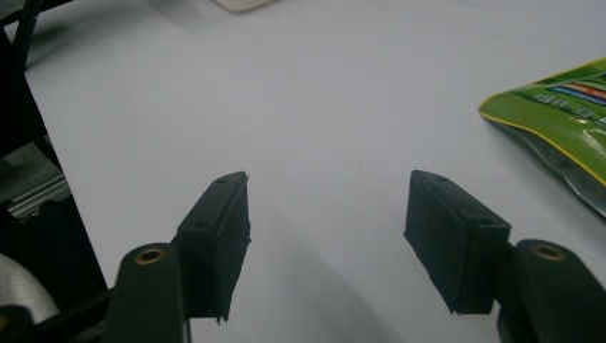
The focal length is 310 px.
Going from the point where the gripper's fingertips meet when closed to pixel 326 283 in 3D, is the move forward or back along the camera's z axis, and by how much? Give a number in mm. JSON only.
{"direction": "forward", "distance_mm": 26}

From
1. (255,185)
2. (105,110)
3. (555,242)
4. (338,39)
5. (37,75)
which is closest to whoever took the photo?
(555,242)

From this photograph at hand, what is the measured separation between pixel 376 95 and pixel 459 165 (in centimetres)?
7.8

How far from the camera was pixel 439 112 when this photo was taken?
0.654 ft

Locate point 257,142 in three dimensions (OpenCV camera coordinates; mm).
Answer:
(-29, -19, 202)

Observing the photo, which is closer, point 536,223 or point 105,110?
point 536,223

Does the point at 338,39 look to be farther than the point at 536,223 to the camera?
Yes

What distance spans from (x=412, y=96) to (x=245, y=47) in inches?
6.33

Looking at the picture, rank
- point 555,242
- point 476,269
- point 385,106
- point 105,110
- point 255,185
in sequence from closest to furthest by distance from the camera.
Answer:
point 476,269, point 555,242, point 255,185, point 385,106, point 105,110

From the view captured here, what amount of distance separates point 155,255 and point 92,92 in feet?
0.88

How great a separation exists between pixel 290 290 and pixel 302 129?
105 mm

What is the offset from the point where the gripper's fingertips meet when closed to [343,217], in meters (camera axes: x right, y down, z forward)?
(0.012, 0.017, 0.046)

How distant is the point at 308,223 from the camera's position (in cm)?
15.9

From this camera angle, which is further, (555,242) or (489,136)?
(489,136)

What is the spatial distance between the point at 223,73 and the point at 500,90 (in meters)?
0.21

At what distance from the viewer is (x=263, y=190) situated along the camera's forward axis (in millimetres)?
177

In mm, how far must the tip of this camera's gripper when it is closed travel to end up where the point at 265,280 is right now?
59

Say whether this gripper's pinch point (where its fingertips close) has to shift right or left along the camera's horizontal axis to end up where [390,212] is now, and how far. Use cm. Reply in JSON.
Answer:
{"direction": "right", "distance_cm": 3.6}

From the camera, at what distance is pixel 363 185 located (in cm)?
17.0

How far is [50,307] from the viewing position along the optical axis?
174 millimetres

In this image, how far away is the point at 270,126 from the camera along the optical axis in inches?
8.32

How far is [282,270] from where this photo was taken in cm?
14.5

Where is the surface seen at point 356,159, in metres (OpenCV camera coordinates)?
(0.032, -0.007, 0.183)

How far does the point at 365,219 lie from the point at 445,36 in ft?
0.62

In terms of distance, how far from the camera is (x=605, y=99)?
0.518ft

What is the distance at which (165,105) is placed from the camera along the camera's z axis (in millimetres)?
243

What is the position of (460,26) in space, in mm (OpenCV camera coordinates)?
(136, -124, 265)
